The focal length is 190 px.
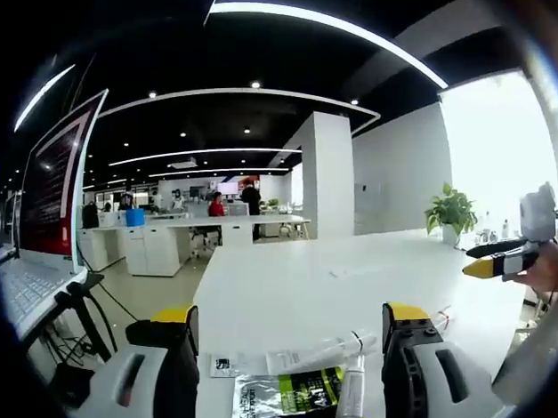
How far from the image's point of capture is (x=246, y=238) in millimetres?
2358

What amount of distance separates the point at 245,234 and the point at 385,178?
2487 mm

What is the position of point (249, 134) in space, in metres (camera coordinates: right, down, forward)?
(-0.707, -1.772, 4.201)

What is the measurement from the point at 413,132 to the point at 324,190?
1.758 m

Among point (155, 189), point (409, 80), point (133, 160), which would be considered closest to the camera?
point (409, 80)

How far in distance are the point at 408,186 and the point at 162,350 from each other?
3.116 m

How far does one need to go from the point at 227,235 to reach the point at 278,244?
1351 millimetres

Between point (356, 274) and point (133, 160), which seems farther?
point (133, 160)

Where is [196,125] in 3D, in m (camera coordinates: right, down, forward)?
(-1.753, -1.771, 3.423)

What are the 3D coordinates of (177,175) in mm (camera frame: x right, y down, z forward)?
(-3100, -1051, 5092)

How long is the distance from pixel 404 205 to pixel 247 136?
12.141ft

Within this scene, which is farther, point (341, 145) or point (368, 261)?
point (341, 145)

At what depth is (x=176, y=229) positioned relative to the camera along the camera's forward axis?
2505 millimetres

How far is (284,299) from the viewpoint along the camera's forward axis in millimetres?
455

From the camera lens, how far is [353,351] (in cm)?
21.9

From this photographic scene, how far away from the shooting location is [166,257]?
7.152 feet

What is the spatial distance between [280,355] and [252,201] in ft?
13.107

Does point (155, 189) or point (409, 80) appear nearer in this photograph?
point (409, 80)

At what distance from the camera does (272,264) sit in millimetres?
748

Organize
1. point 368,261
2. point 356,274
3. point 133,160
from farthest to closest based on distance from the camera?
1. point 133,160
2. point 368,261
3. point 356,274

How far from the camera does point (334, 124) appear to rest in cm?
284.4

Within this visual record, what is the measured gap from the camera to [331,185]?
112.03 inches

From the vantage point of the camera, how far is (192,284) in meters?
2.040
